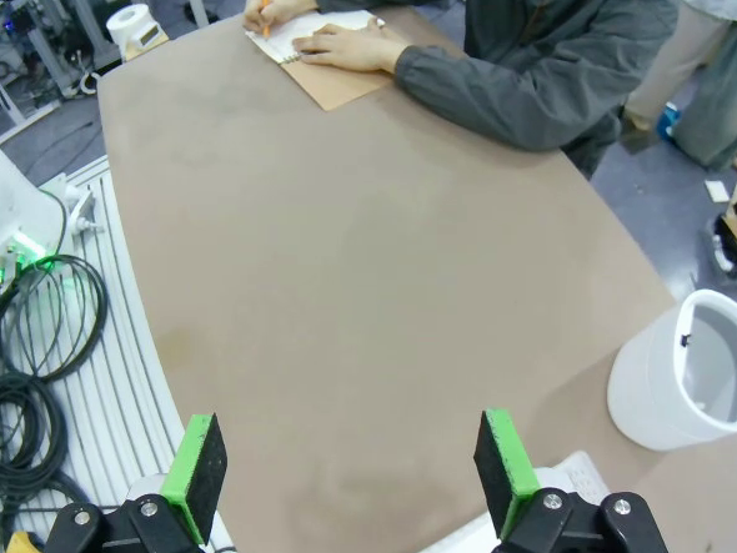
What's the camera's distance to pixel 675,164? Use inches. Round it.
Roughly 70 inches.
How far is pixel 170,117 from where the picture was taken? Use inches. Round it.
Roughly 25 inches from the viewpoint.
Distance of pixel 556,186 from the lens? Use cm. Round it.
Roughly 57 centimeters from the viewpoint.
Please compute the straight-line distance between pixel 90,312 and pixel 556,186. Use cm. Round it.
The distance is about 73 centimeters.
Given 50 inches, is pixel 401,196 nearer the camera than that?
yes
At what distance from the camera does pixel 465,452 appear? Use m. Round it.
Somewhere near 0.43 meters.
